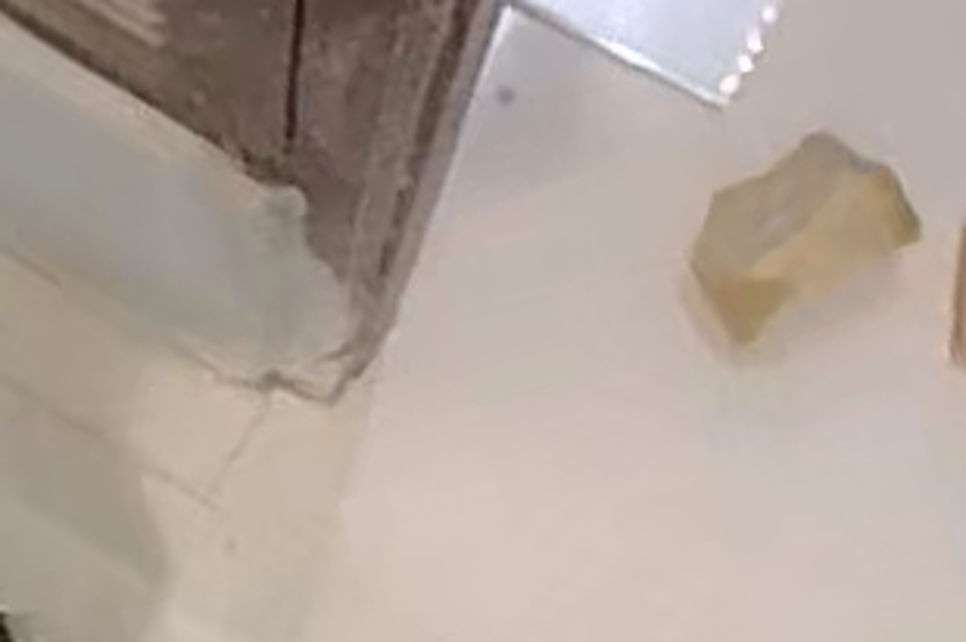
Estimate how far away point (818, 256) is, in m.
1.400
